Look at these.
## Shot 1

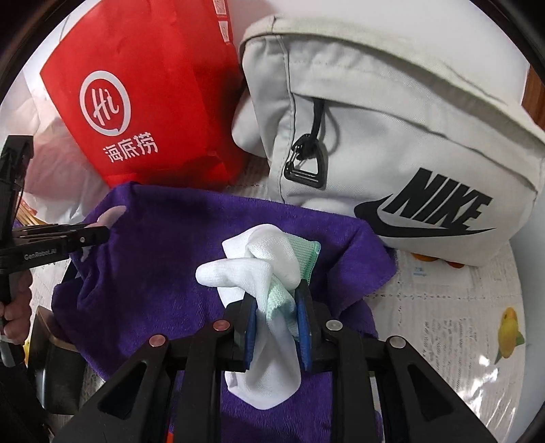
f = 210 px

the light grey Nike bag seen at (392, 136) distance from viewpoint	10.6cm
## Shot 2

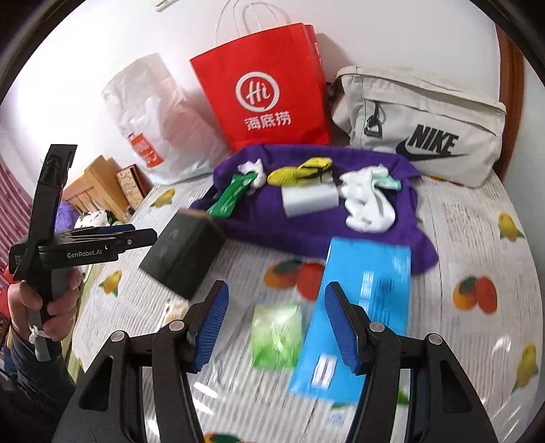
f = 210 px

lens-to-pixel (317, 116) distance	34.6cm
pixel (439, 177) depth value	29.2cm
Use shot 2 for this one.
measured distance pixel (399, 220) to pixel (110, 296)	52.9cm
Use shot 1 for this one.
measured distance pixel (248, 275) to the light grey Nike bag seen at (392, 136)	11.7cm
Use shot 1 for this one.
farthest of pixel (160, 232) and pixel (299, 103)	pixel (160, 232)
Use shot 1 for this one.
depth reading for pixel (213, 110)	16.6cm
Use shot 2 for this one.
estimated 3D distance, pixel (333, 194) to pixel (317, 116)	17.3cm
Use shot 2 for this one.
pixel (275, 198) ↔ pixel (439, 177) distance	31.0cm
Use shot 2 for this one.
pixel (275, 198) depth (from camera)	35.1cm
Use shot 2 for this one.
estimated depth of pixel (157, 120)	32.8cm
